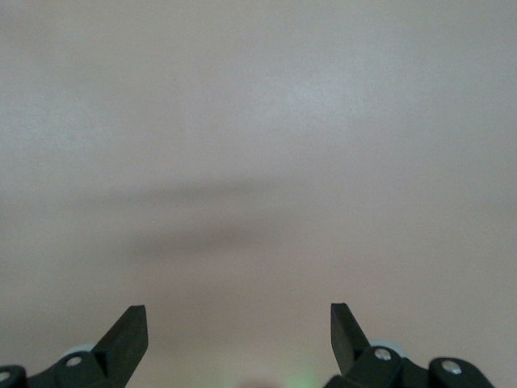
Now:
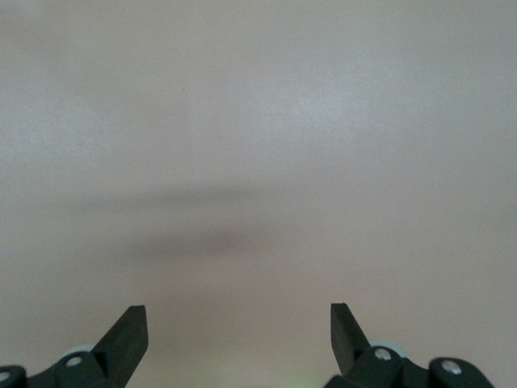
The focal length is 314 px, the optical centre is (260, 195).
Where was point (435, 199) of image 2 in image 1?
[435, 186]
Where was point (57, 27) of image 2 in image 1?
[44, 18]
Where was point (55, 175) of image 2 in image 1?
[47, 169]
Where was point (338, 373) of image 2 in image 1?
on the gripper
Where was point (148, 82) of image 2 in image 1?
[138, 72]
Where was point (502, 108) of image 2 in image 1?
[502, 91]
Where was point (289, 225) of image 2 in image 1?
[286, 216]
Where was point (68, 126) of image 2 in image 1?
[59, 120]
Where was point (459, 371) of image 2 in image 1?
on the gripper
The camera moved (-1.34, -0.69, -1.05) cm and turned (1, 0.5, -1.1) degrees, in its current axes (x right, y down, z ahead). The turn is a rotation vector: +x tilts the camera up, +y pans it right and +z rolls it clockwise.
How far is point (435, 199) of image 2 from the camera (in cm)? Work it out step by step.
Same point in image 1: (435, 186)
Lens distortion: small
With the camera's turn undone = (435, 186) rotated by (-1, -0.5, 1.1) degrees = (431, 195)
Shift in x = 431 - 435 = -4 px, too small to triangulate
Depth ≈ 59.9 cm
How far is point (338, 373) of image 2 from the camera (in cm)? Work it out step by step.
Same point in image 1: it moves with the camera, so can't triangulate
Depth ≈ 66.6 cm
